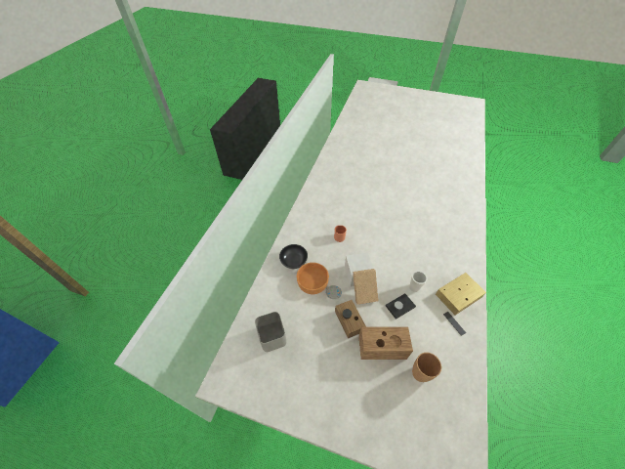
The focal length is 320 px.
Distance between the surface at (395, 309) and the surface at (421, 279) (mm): 135
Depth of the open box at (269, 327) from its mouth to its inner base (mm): 70
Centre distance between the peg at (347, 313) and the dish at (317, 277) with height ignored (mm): 175
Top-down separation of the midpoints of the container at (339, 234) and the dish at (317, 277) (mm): 213
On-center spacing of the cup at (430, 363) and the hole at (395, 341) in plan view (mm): 100
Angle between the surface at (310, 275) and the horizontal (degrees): 0
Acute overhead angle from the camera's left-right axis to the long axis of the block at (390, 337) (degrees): 0
